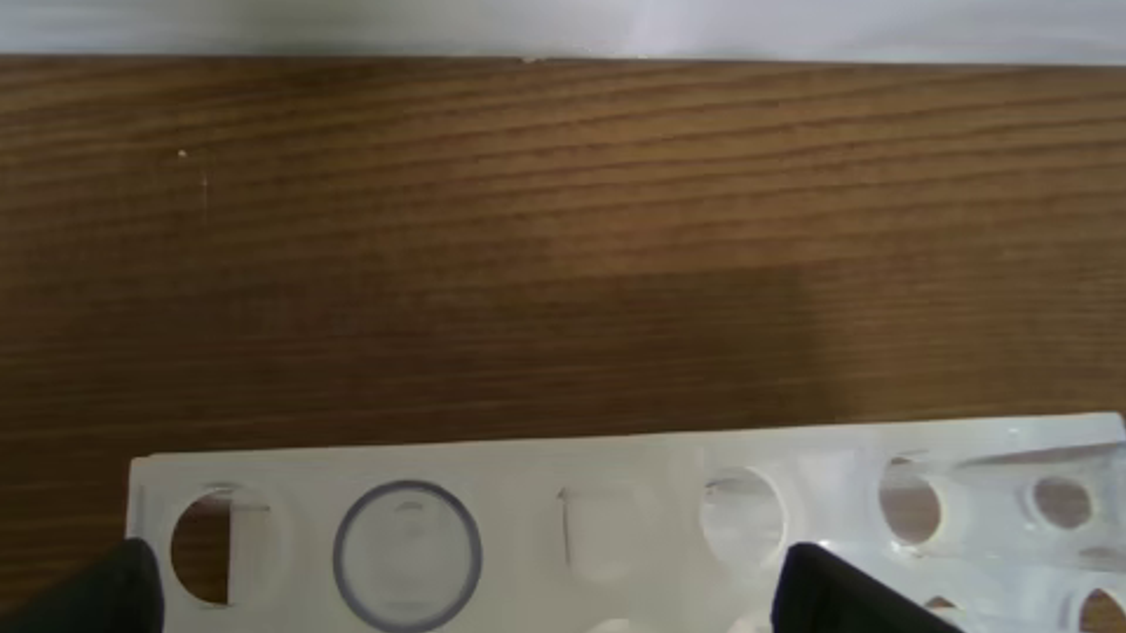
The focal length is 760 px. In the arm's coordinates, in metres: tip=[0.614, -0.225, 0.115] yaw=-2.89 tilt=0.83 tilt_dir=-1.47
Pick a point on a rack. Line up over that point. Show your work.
Rack: pixel (268, 481)
Spot straight below the gripper: (445, 588)
Error right in the image ≈ -0.030 m
Error up in the image ≈ 0.015 m
Image right, in the arm's axes = (cos(yaw), sin(yaw)) = (cos(-2.89), sin(-2.89)) = (-0.969, -0.249)
Image up, in the arm's axes = (-sin(yaw), cos(yaw)) = (0.249, -0.969)
Move = error right * image right + error up * image up = -0.030 * (-0.969, -0.249) + 0.015 * (0.249, -0.969) = (0.033, -0.007) m
Target = tip + move = (0.614, -0.225) + (0.033, -0.007) = (0.647, -0.232) m
Distance to move = sqrt(0.033^2 + (-0.007)^2) = 0.034 m
Lined up already (within 0.02 m)? 0.034 >= 0.02, so no
